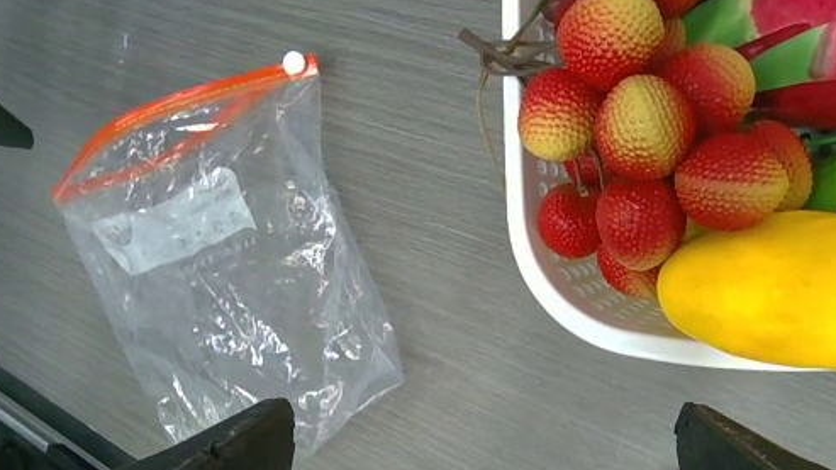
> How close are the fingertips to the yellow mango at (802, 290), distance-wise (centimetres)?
14.2
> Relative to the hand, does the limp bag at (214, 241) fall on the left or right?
left
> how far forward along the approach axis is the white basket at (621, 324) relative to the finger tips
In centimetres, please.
12.3
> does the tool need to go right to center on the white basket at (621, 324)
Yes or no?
Yes
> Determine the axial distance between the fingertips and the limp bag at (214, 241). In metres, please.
0.309
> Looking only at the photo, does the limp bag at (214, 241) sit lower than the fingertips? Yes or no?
No
